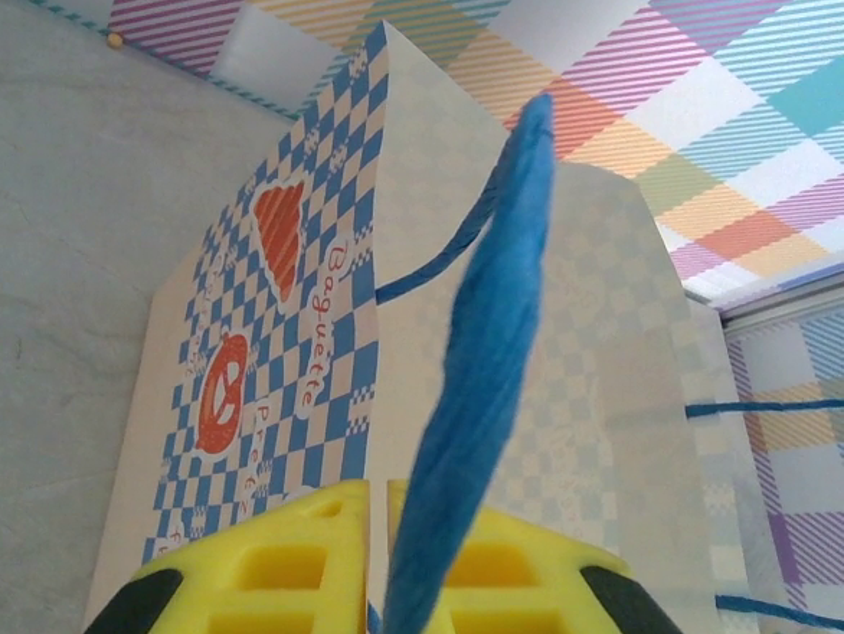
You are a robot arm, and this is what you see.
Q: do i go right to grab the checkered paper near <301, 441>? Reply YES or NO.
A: NO
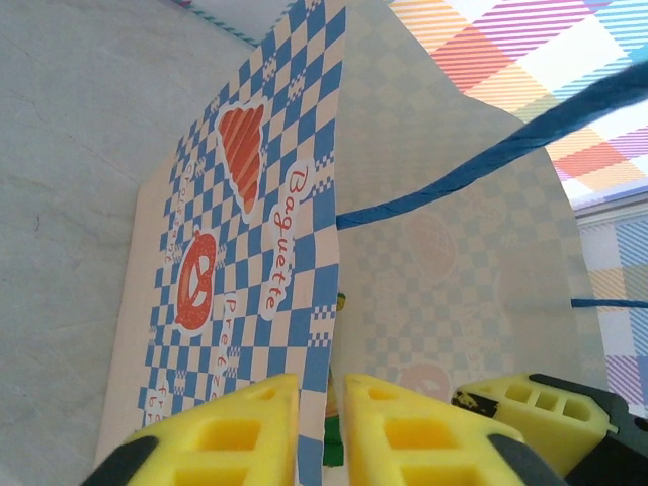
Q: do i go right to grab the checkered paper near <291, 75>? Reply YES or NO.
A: NO
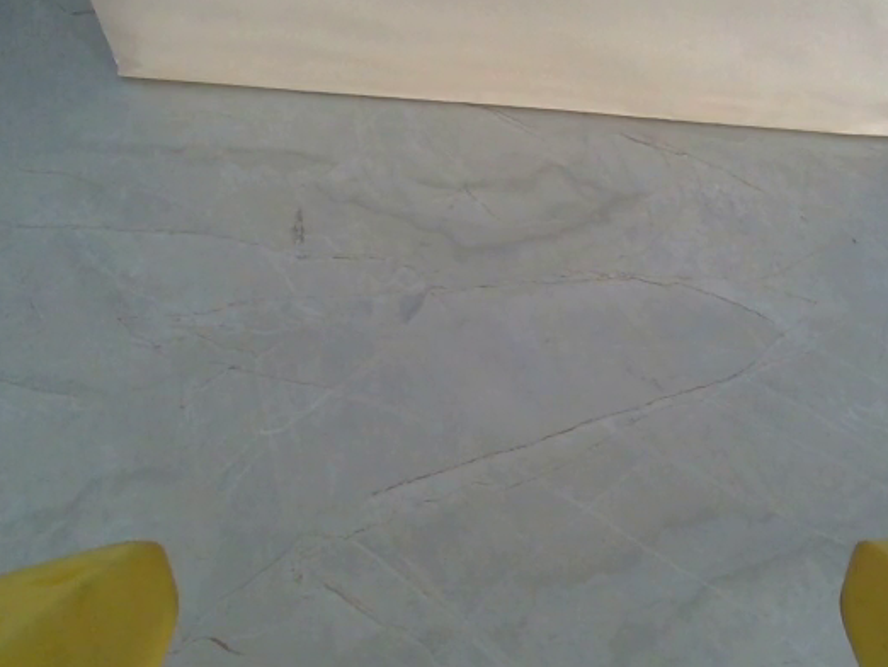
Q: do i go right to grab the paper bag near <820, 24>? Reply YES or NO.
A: YES
